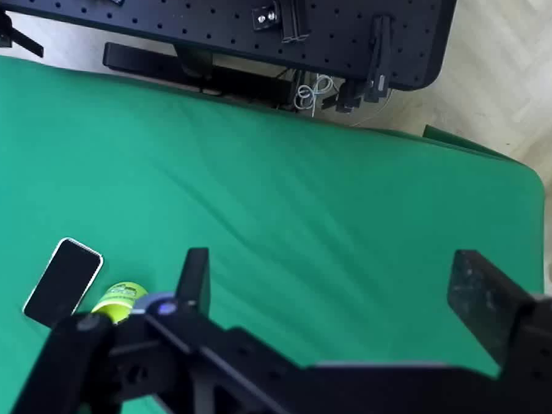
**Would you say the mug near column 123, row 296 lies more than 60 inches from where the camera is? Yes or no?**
no

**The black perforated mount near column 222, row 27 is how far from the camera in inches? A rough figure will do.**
~22 inches

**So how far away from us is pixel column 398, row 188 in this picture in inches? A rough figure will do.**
~30 inches

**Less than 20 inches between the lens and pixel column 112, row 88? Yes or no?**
no

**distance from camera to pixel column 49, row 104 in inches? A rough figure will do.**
~26 inches

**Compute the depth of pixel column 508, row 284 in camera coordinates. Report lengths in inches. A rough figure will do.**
~5 inches

